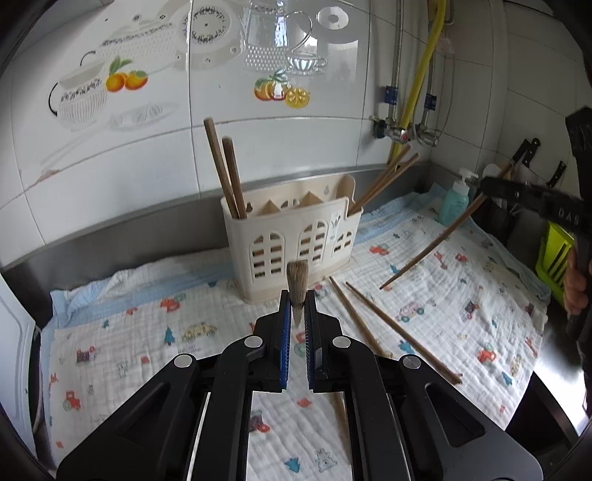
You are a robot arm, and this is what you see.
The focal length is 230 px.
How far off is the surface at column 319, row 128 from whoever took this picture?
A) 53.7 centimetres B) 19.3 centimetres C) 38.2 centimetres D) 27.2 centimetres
C
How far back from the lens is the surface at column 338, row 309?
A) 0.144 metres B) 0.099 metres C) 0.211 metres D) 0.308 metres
D
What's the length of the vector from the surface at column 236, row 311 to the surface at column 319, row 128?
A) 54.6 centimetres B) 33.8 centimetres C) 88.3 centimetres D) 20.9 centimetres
B
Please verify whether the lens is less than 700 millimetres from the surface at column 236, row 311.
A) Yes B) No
A
